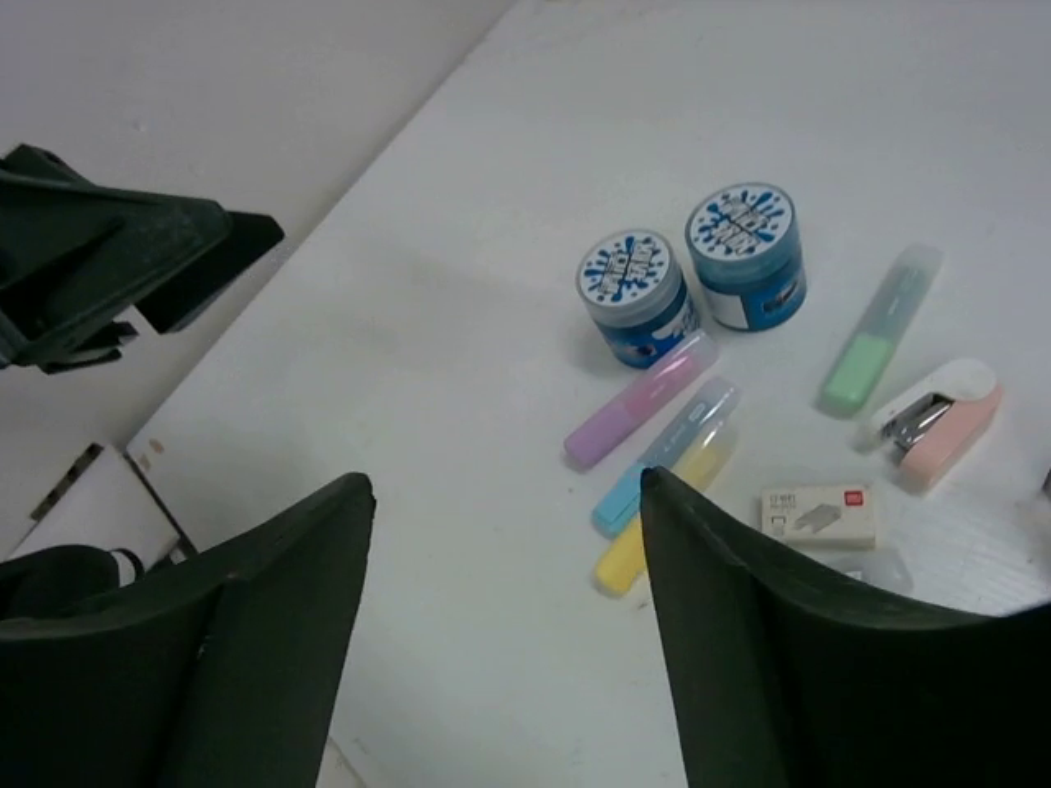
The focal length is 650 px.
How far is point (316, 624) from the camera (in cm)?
11.0
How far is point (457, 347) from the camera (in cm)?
53.0
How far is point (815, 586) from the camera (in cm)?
7.9
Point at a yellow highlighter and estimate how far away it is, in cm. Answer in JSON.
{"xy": [702, 460], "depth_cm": 38.4}
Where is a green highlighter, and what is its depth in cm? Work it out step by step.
Location: (871, 348)
Endpoints: (862, 320), (898, 340)
Size in the image = sqrt((898 - 862)^2 + (340 - 320)^2) = 41 px
Physical size ≈ 2.2 cm
Distance = focal length * physical size / size in the image = 650 * 2.2 / 41 = 34.9 cm
